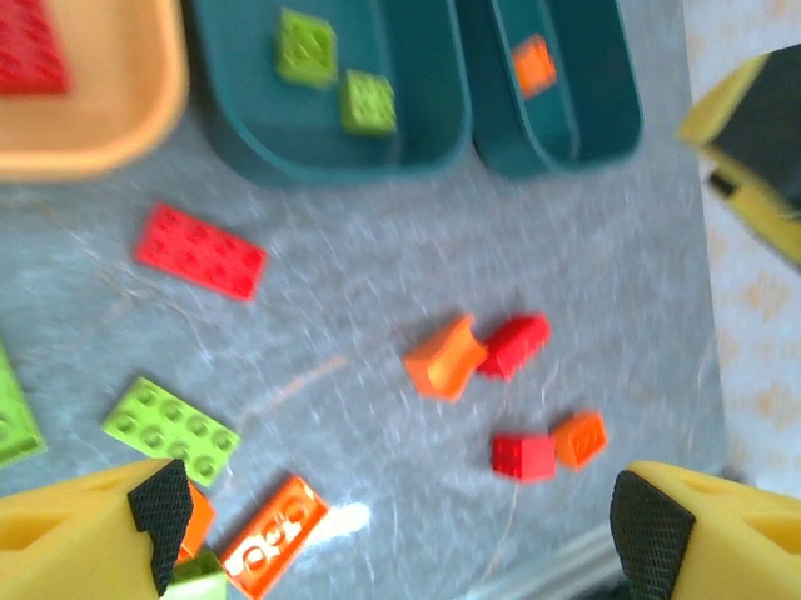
> how far to strafe and how far to raise or lower to aim at the red brick at (28, 51)
Roughly is fine.
17 centimetres to the left; 8 centimetres up
> Which way to the flat red plate at (202, 254) from the tool tip, left or right?
Left
> Estimate how far from the lens the red brick at (28, 51) is. Roughly is fine.
23 centimetres
